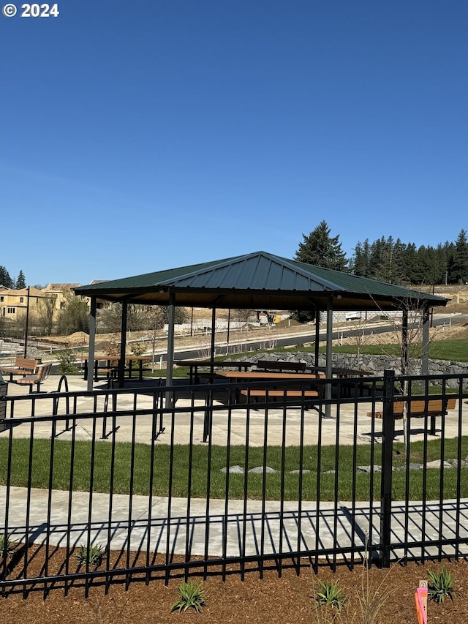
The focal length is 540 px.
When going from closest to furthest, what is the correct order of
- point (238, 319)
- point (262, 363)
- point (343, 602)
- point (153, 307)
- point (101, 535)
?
point (343, 602) → point (101, 535) → point (262, 363) → point (153, 307) → point (238, 319)

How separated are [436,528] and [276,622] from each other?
2287mm

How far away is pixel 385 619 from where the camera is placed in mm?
3080

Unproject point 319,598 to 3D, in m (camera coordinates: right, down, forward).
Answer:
(0.52, 1.75, 3.29)

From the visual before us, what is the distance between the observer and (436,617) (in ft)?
10.4

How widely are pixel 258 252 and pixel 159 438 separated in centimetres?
734

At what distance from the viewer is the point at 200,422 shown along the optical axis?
1105cm

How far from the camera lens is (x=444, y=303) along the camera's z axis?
50.6 ft

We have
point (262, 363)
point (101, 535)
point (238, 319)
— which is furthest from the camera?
point (238, 319)

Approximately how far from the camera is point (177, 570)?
3.74m

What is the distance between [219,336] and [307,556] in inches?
1737

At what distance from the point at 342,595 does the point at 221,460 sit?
14.1 feet

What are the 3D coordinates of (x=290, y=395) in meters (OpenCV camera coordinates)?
(1.32, 1.94, 12.52)

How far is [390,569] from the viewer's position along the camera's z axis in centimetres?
379

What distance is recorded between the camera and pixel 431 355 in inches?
933

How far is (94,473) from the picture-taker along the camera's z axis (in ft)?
21.4

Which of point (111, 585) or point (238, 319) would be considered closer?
point (111, 585)

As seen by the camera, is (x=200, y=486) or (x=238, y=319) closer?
(x=200, y=486)

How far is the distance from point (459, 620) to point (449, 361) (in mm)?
19391

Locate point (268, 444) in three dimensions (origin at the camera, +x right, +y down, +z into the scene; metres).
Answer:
(0.56, 2.17, 8.79)

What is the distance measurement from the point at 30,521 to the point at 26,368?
11549mm

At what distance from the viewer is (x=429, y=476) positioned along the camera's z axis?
678 centimetres

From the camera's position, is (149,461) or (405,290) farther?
(405,290)
